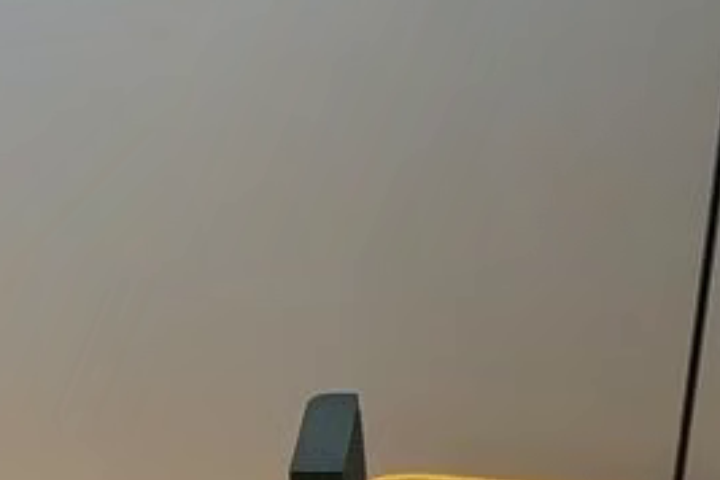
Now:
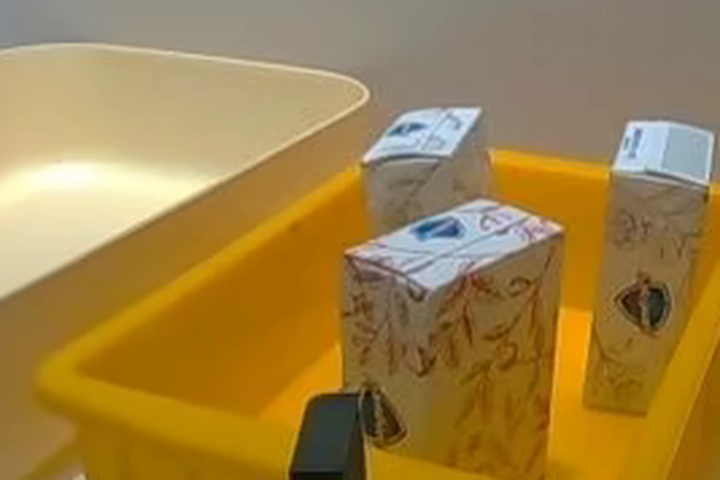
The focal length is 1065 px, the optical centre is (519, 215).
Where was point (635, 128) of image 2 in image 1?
out of view
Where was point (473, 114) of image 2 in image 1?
out of view
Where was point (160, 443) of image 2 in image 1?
out of view
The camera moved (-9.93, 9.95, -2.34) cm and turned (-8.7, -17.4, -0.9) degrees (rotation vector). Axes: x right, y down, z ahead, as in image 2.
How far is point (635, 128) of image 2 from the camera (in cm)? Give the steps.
Same point in image 1: out of view, so can't triangulate
Depth by eye ≈ 41.3 cm
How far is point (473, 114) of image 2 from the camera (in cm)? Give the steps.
Same point in image 1: out of view, so can't triangulate
Depth by eye ≈ 42.2 cm
